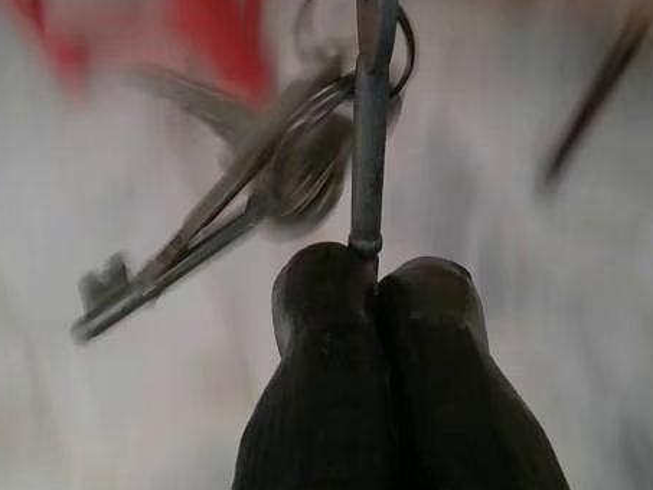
Say the depth of the spot at 45,363. (in inches) Just the number.
Answer: 30.5
the depth at the spot at 71,412, in inches? Just the number.
Answer: 29.5
Does the spot at 526,231 lie farther from the camera than the spot at 473,16? Answer yes or no.
Answer: No.
